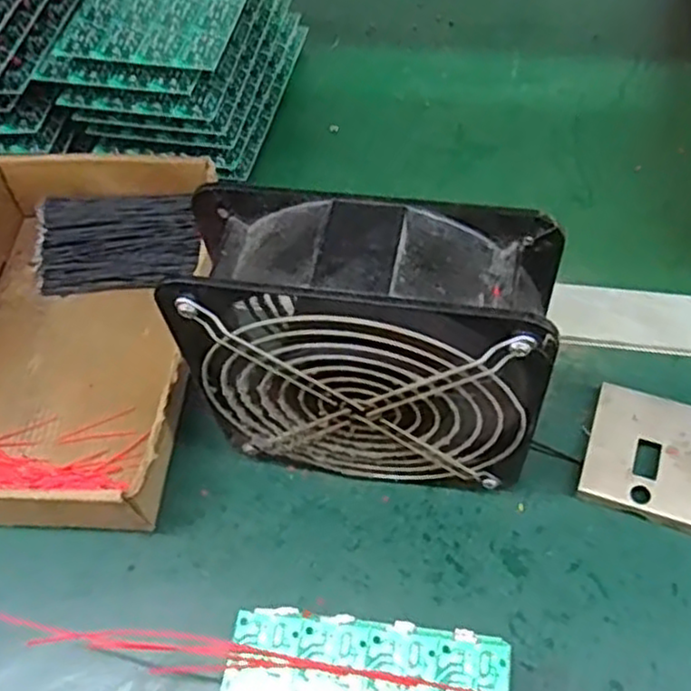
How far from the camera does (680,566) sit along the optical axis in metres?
0.338

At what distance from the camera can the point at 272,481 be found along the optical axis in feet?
1.251

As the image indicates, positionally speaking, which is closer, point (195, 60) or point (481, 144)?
point (195, 60)

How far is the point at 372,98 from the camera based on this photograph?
0.566m

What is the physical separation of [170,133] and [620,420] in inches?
13.25

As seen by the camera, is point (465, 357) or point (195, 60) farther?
point (195, 60)

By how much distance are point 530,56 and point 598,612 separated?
17.06 inches

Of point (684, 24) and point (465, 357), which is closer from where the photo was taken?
point (465, 357)

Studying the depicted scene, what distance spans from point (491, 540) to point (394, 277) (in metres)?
0.164

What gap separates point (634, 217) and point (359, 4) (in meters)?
0.313

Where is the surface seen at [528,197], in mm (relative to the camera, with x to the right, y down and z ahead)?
(124, -101, 493)

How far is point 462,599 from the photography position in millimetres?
339

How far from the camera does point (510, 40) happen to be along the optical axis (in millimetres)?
594

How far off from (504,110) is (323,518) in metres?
0.345

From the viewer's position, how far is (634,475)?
357 millimetres

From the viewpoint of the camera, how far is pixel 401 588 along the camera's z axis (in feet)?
1.132

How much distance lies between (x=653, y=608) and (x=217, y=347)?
23.2 cm

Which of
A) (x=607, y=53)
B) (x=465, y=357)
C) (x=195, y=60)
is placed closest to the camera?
(x=465, y=357)

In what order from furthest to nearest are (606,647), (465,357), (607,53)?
(607,53) > (606,647) > (465,357)

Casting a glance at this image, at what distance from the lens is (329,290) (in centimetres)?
25.7

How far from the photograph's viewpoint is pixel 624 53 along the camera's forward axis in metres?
0.580

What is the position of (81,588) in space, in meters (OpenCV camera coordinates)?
(-0.131, 0.120, 0.357)

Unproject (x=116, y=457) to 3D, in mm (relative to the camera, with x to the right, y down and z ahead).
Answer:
(-123, 61, 391)
